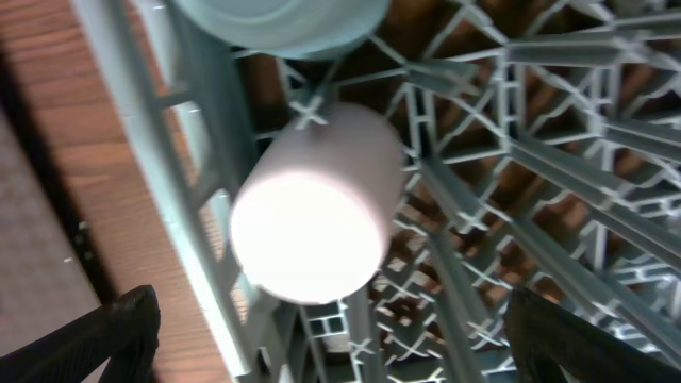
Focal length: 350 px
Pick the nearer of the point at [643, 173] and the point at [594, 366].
The point at [594, 366].
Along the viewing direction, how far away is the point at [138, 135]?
11.2 centimetres.
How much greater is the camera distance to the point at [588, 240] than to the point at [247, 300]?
3.6 centimetres.
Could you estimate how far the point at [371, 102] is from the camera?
19.5 centimetres.
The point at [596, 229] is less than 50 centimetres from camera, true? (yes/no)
Yes.
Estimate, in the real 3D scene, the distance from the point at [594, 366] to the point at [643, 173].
19.5 centimetres.
